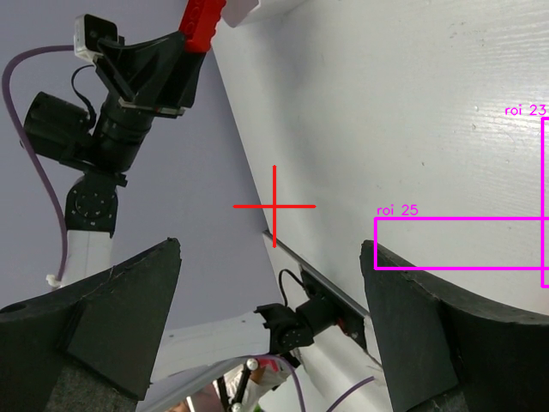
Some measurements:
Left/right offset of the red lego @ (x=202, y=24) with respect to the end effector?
Just about 0.075 m left.
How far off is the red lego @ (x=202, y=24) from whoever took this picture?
Roughly 0.328 m.
